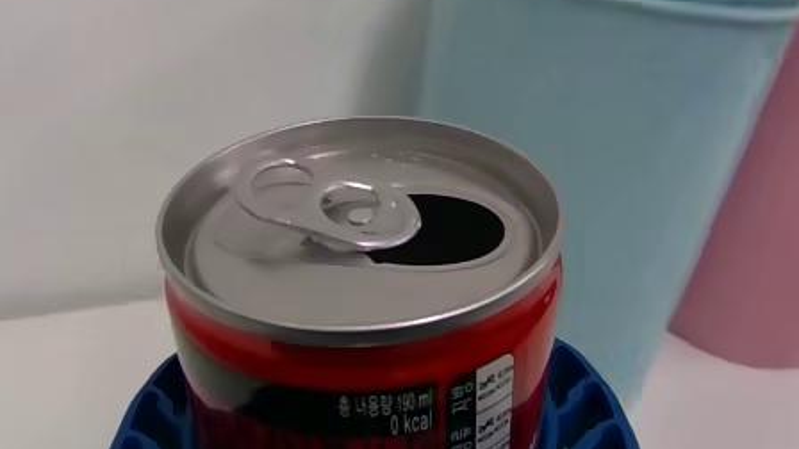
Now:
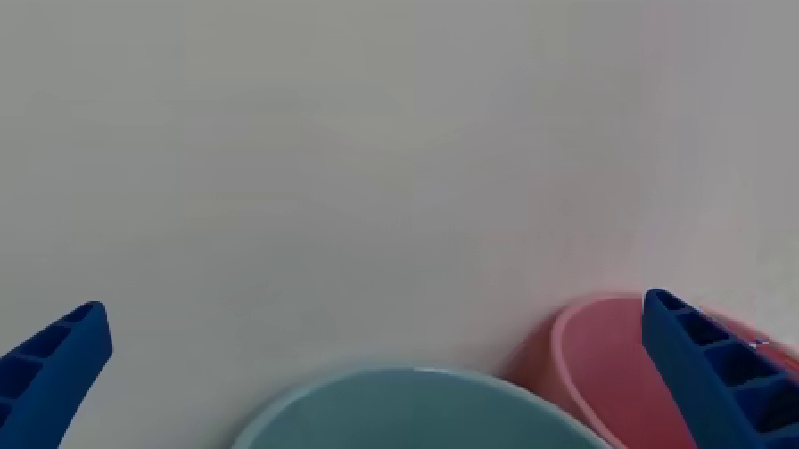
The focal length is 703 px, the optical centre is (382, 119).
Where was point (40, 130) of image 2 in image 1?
out of view
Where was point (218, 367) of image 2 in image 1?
out of view
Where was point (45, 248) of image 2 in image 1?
out of view
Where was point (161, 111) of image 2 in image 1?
out of view
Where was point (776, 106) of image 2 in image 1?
out of view
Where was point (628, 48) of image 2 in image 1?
out of view
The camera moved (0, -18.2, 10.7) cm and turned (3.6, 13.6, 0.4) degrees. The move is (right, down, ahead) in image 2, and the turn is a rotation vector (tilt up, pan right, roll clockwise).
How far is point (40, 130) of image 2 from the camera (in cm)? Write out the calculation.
Match in image 1: out of view, so can't triangulate
Depth ≈ 19.0 cm
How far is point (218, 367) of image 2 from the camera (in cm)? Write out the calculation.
Match in image 1: out of view, so can't triangulate
Depth ≈ 25.7 cm
